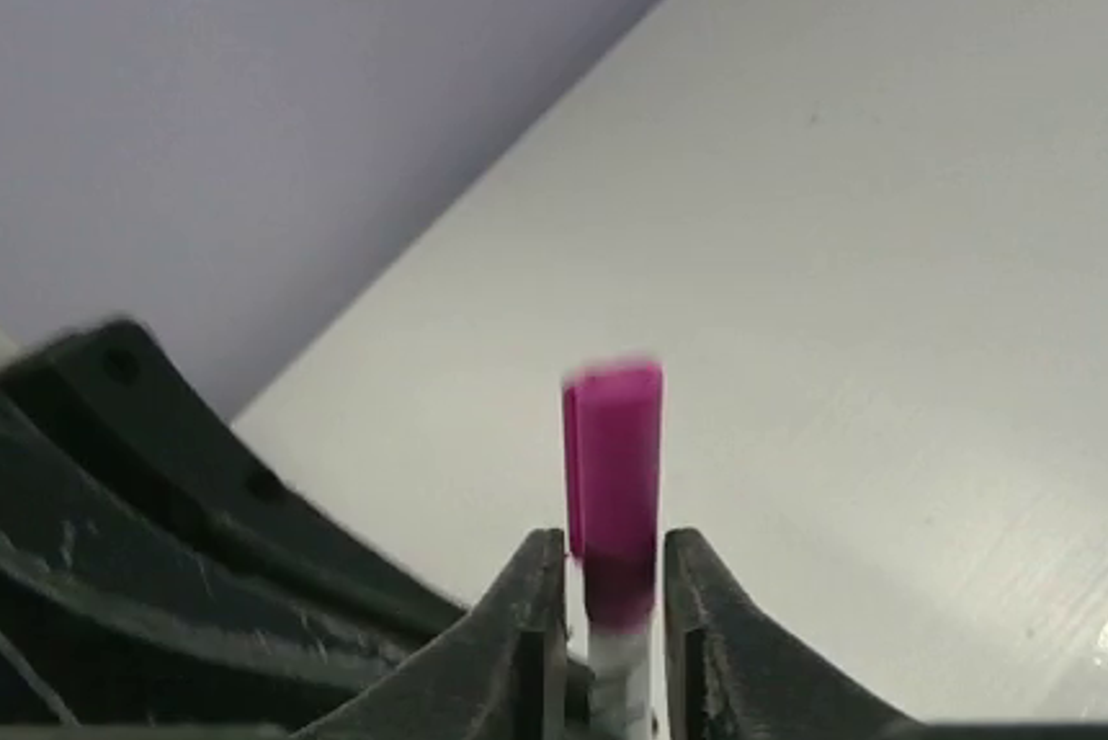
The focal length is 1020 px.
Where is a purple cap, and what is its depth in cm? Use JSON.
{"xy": [614, 400], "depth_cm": 13.0}
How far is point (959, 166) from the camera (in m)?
0.50
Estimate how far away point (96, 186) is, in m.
0.63
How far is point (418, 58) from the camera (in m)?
0.71
